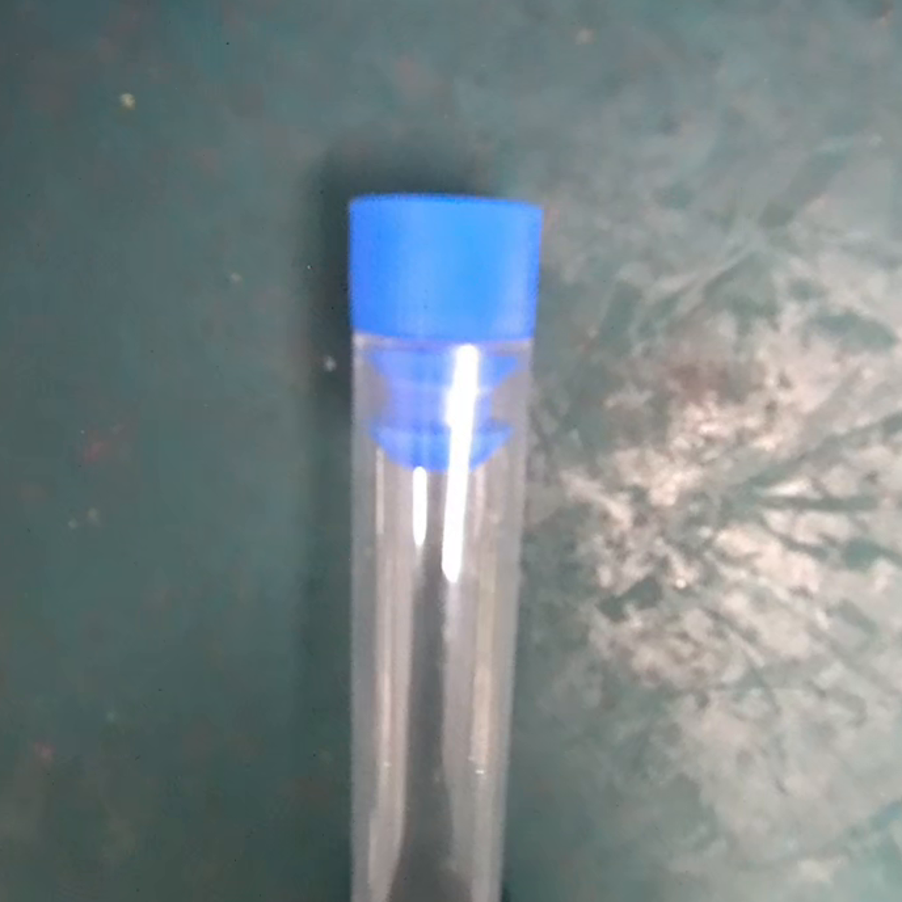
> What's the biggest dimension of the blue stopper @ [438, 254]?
Best guess, 1.6 cm.
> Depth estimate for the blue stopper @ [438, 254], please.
I'd estimate 7.0 cm.
